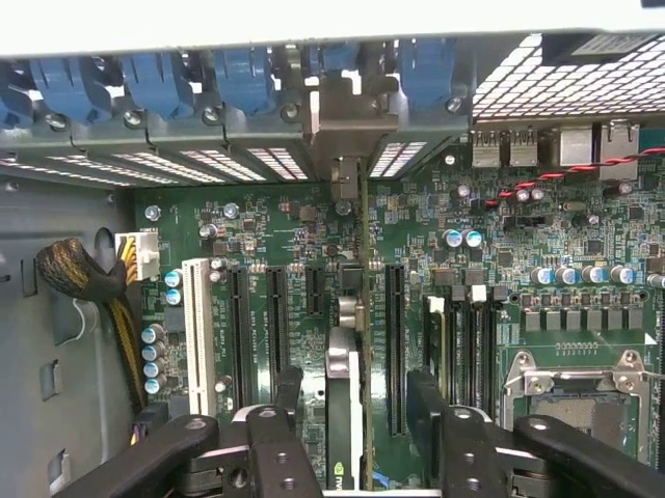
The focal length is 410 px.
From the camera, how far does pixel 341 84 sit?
3.97 inches

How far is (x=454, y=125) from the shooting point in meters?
0.103

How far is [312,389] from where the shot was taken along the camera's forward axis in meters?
0.218

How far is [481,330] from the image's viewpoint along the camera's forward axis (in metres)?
0.213

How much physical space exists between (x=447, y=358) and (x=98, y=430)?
6.84 inches

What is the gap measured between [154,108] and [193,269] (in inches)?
4.74

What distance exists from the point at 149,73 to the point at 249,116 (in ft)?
0.080

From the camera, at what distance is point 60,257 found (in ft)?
0.489

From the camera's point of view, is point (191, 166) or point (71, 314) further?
point (71, 314)

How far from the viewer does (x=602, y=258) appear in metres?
0.210

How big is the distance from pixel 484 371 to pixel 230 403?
0.447 ft

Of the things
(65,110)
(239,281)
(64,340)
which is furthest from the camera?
(239,281)

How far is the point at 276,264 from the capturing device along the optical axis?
0.215 meters

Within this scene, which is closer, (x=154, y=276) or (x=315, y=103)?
(x=315, y=103)

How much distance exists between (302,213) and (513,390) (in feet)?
0.475

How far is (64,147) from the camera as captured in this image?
10.8 cm

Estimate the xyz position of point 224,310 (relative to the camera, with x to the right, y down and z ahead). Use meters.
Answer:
(-0.056, 0.030, 0.217)

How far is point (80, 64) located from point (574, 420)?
0.842ft

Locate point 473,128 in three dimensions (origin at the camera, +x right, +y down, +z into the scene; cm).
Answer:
(6.4, -5.7, 18.4)

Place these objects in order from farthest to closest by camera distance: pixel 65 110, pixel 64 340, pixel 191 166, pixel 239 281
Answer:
1. pixel 239 281
2. pixel 64 340
3. pixel 191 166
4. pixel 65 110

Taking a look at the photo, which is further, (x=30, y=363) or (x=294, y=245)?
(x=294, y=245)

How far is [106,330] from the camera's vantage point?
0.199 m

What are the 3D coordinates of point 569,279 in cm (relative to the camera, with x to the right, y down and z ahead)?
(11.9, 1.3, 20.3)
